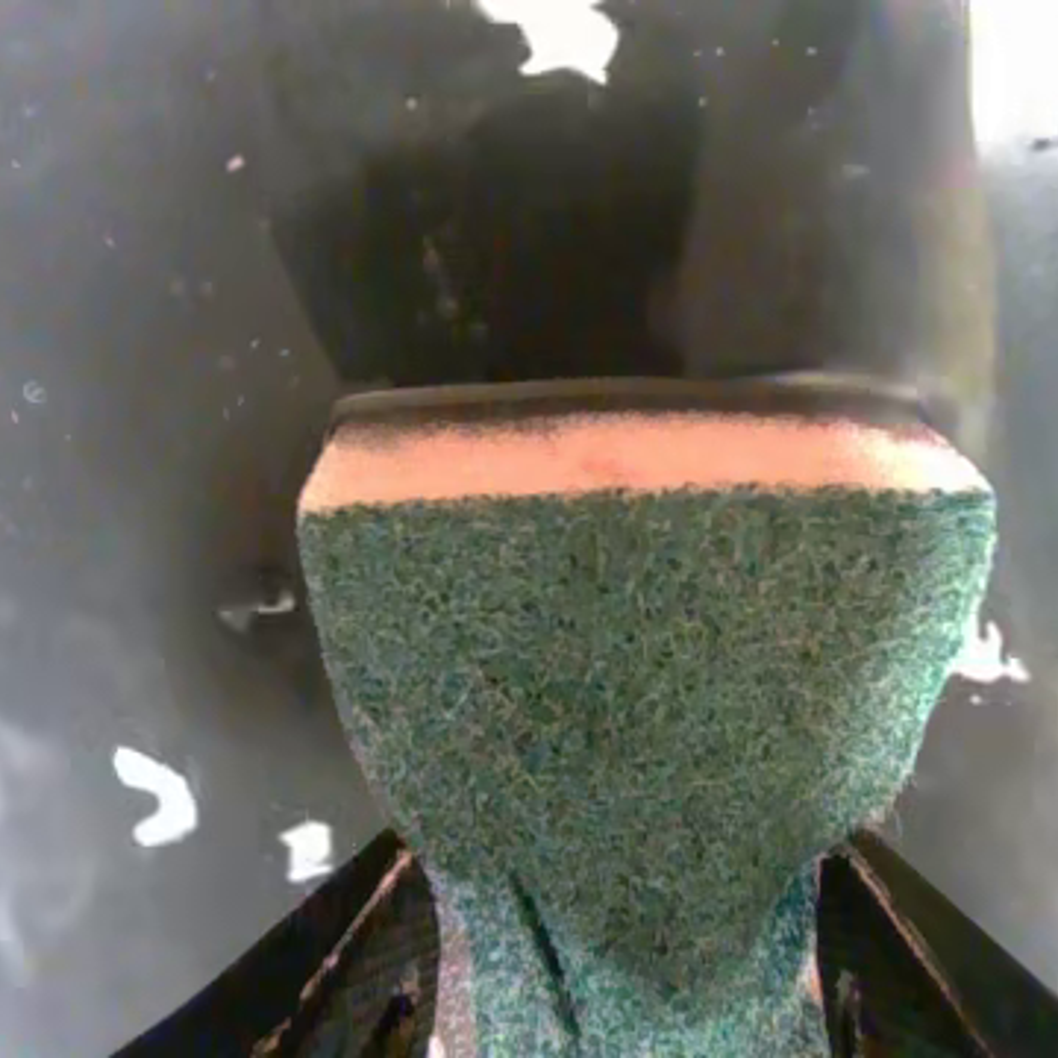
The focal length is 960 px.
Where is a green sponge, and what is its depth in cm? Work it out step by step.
Position in the image: (650, 677)
Edge pixels: (342, 717), (927, 717)
Size in the image = 927 - 342 = 585 px
Real size ≈ 4.9 cm
Depth = focal length * real size / size in the image = 960 * 4.9 / 585 = 8.0 cm
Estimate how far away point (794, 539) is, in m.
0.072
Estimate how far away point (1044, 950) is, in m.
0.125
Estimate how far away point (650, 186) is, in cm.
8.8
